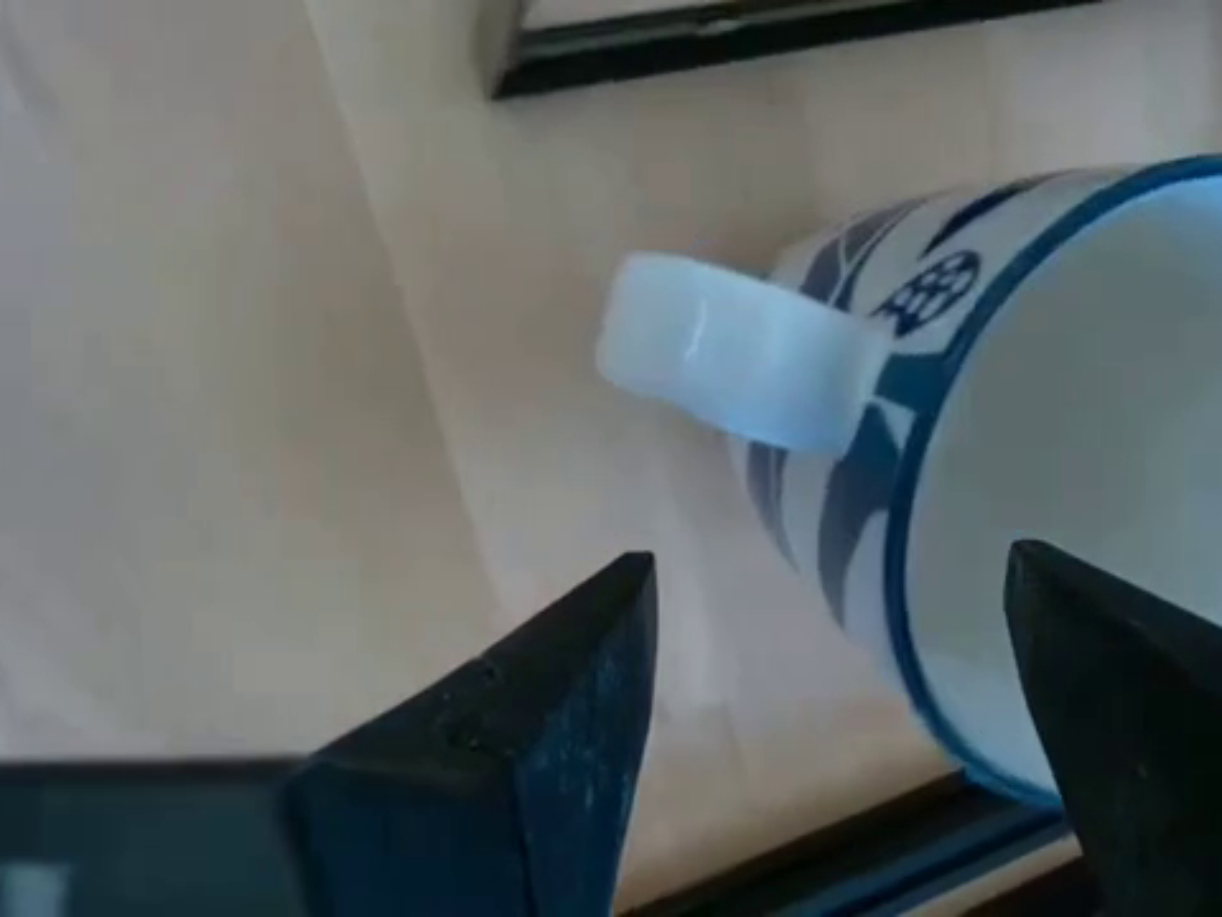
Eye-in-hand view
Is the width of the handle greater than 3cm?
A) Yes B) No
=> B
Without touching the camera, which way should the mug be moved sideways so that it's centred horizontally in the frame?
A) right B) left
=> B
In the wrist camera's frame, what's the left/right, up/down and forward/back translation from the handle located at column 721, row 345 to the mug located at column 892, row 365?
A) 2.0cm left; 0.2cm down; 0.0cm forward B) 2.0cm right; 0.2cm down; 0.0cm forward
=> B
